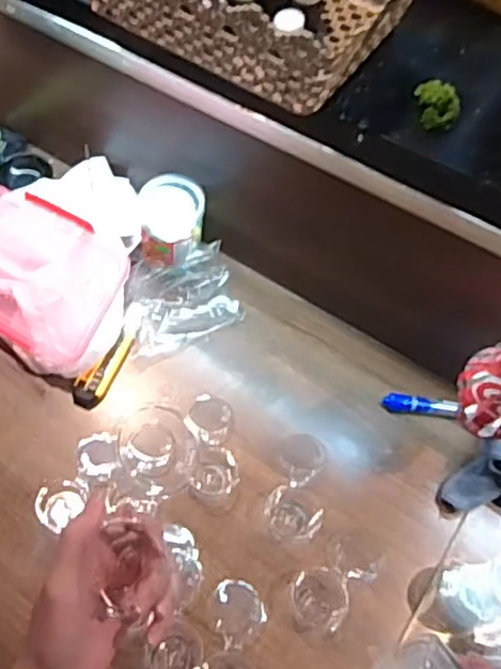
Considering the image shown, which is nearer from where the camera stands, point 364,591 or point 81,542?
point 81,542

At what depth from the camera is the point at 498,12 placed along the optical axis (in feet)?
2.19

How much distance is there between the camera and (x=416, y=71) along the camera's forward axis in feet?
2.08

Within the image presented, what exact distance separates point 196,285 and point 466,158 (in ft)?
1.31

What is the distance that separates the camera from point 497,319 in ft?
2.42

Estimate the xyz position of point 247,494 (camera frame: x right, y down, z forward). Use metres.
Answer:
(-0.008, 0.189, 0.775)

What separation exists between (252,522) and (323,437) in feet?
0.45

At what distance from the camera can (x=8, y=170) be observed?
3.036 feet

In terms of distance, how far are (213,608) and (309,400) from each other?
0.909ft

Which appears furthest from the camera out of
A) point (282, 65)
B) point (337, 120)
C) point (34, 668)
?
point (337, 120)

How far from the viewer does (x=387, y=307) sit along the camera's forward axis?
857mm

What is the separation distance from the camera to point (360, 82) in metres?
0.62

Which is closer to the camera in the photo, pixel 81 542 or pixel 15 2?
pixel 81 542

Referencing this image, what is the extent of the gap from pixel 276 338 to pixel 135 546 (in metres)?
0.48

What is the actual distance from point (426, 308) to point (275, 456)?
0.827 feet

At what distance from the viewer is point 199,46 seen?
22.97 inches

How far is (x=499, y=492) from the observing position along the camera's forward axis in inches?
31.05

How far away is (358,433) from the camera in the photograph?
2.711 ft

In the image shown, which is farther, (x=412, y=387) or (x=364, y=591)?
(x=412, y=387)

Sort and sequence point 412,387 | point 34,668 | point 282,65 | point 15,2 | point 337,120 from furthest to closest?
point 412,387 → point 15,2 → point 337,120 → point 282,65 → point 34,668

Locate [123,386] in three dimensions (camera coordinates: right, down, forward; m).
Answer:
(-0.165, 0.067, 0.810)

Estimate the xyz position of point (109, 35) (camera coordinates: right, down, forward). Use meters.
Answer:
(-0.157, -0.329, 0.692)

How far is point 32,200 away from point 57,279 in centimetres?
12.2
